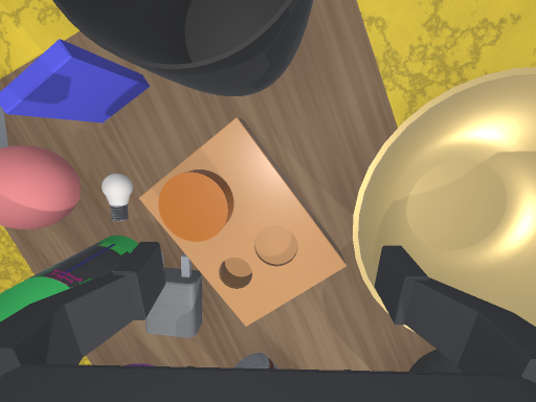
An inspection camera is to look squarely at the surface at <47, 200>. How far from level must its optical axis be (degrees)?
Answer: 26
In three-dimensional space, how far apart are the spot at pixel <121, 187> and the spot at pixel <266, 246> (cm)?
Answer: 11.0
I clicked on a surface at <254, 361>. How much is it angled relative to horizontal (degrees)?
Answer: 89
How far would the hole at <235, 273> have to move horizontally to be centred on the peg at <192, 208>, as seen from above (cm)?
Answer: 5.5
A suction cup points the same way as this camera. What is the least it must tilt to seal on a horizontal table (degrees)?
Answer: 14
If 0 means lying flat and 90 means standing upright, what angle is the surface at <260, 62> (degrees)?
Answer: 89
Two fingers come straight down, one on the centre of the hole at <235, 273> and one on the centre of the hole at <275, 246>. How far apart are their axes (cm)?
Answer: 3.6
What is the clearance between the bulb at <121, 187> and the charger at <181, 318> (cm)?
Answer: 3.3
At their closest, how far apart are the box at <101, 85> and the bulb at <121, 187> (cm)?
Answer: 3.7
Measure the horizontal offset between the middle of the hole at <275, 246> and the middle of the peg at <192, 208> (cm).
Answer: 5.8
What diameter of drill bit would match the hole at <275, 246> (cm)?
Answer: 2.9
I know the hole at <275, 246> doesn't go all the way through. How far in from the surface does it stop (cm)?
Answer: 0.3
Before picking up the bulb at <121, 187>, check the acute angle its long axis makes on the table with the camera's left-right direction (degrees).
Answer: 86
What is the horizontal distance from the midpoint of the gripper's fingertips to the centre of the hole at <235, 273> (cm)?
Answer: 4.8
